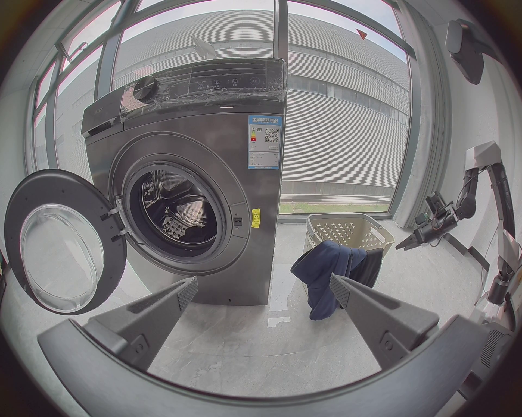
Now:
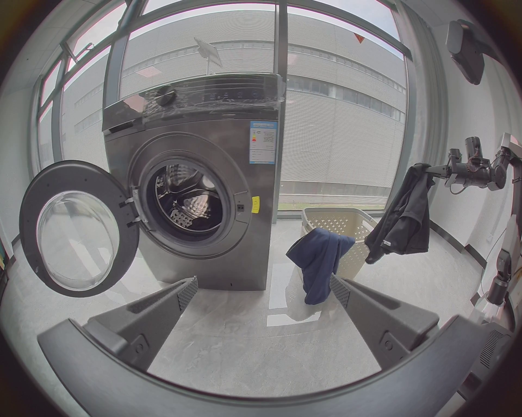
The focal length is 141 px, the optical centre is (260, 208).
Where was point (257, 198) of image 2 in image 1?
[257, 210]
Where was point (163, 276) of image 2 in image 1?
[157, 289]
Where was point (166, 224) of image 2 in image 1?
[156, 237]
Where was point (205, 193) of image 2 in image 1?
[200, 199]
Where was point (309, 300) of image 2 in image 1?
[315, 316]
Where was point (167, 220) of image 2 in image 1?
[157, 231]
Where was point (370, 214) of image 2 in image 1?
[375, 217]
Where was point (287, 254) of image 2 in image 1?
[292, 270]
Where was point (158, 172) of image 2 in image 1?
[141, 179]
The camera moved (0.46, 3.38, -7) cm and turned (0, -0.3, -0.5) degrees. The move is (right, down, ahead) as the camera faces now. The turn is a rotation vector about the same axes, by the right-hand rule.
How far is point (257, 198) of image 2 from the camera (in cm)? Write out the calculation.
In image 1: (257, 210)
Lens distortion: small
With the camera's turn undone = (257, 210) rotated by (0, 0.3, 0.5) degrees = (258, 210)
Shift in y = 210 - 198 = 12 px
Pixels from centre = 210 - 208 = 2 px
Depth = (focal length * move down - pixels from centre * move ahead) / shift = (141 * 3.38 - 2 * (-7)) / 12 = (476.58 - (-14)) / 12 = 490.58 / 12 = 40.9 cm
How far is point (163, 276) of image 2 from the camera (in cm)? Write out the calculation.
In image 1: (157, 289)
Lens distortion: too large to triangulate
Depth: about 58.6 cm
